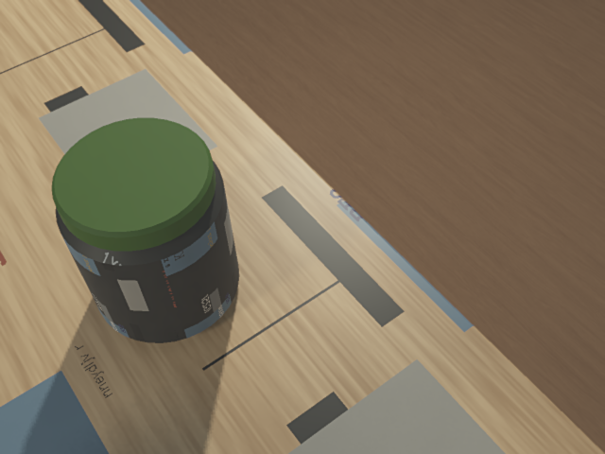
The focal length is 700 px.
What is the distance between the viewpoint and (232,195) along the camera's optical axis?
48.3 centimetres

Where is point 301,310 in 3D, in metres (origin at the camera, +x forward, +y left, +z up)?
(0.425, 0.001, -0.051)

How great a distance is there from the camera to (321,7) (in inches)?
83.51

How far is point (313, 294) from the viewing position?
0.431 m

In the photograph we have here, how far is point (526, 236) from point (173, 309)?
4.328ft

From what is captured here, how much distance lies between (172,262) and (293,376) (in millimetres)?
102

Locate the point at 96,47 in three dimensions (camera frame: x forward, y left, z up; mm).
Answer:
(587, 173, 151)

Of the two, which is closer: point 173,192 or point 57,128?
point 173,192

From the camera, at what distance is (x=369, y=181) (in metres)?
1.685

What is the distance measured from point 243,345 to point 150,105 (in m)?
0.226

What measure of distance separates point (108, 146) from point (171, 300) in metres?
0.088

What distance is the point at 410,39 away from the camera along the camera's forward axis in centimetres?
201.3

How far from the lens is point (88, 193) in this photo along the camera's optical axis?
1.138 ft

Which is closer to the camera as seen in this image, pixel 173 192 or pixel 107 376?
pixel 173 192

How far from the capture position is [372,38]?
79.57 inches

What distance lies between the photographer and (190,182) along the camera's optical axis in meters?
0.349

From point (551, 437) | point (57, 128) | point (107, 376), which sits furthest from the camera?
point (57, 128)

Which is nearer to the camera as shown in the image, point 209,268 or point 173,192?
point 173,192

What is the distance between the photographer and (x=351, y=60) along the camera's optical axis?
1.964 metres

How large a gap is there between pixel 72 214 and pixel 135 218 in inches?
1.25

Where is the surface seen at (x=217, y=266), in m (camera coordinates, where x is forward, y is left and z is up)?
(0.384, 0.047, -0.022)

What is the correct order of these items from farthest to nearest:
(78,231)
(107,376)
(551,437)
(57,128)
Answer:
(57,128)
(107,376)
(551,437)
(78,231)

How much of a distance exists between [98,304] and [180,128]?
112mm
